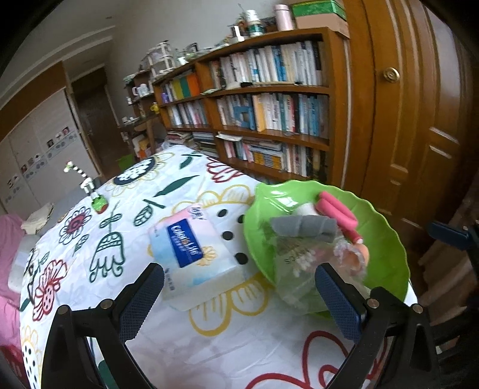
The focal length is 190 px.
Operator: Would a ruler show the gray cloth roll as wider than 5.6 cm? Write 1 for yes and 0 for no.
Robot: 0
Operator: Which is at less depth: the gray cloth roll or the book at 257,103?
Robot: The gray cloth roll.
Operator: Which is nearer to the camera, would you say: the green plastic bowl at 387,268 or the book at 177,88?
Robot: The green plastic bowl.
